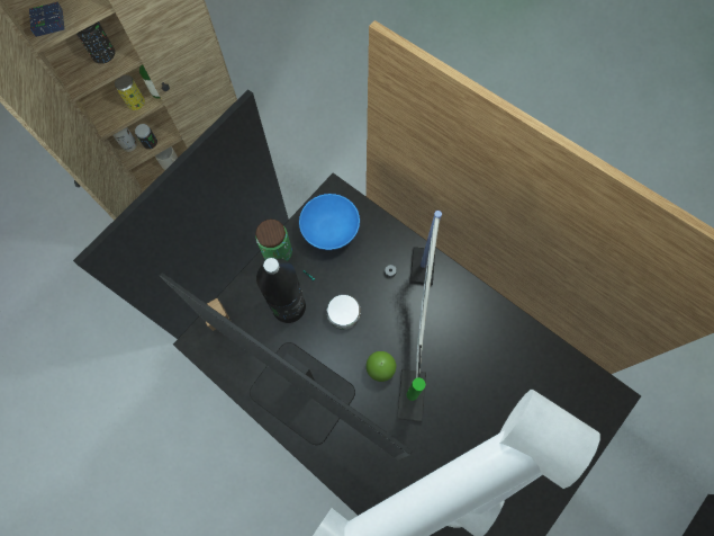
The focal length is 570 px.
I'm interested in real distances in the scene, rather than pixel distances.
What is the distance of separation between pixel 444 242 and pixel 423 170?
0.352 metres

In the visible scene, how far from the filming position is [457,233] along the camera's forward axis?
5.819 feet

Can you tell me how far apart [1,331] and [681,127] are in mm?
2944

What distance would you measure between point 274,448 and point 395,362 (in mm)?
920

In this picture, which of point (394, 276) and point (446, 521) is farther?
point (394, 276)

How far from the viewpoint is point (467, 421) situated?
4.499 feet

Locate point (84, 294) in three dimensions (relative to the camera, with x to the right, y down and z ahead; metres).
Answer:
(-1.116, 0.109, 2.289)

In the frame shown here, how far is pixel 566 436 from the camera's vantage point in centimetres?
82.3

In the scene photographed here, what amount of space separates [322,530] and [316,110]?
2.021 metres

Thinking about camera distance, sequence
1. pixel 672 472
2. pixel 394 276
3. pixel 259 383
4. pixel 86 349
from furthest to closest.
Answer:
pixel 86 349
pixel 672 472
pixel 394 276
pixel 259 383

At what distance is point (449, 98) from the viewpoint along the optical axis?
4.181ft

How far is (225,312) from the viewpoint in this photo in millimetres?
1430

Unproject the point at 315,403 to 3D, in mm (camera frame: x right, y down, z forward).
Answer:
(-100, 325, 1376)

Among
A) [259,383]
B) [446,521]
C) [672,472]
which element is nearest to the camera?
[446,521]

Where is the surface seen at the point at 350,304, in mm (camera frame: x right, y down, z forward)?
(-17, 91, 1433)

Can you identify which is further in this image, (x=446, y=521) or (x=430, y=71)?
(x=430, y=71)

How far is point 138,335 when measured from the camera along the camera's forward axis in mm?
2231

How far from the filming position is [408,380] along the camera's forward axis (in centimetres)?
138.9

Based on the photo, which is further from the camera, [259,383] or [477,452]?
[259,383]

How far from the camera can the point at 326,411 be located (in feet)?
4.493

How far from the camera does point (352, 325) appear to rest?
4.707ft

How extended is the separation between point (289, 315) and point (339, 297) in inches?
5.30

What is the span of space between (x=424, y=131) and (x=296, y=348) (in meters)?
0.626
